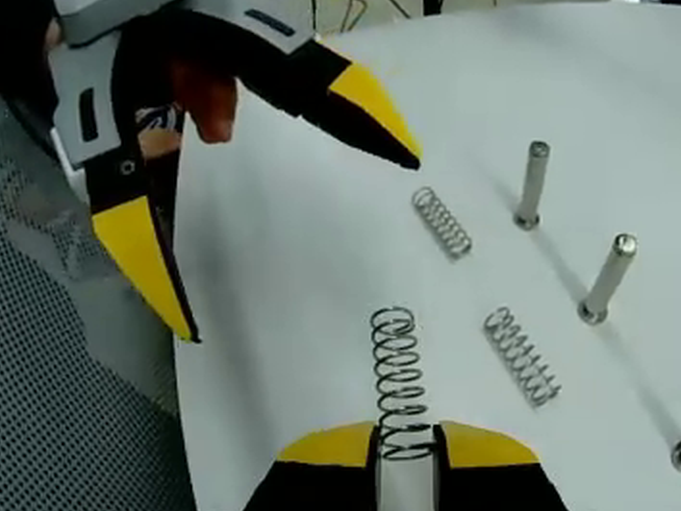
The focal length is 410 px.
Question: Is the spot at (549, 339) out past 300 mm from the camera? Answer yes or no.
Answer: no

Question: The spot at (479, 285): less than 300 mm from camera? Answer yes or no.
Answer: yes

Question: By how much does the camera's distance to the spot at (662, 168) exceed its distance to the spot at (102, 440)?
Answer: 66 mm

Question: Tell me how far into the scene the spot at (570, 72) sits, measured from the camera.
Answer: 354 mm

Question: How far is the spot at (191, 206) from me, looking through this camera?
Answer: 309 mm

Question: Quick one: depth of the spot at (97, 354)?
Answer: 207 mm

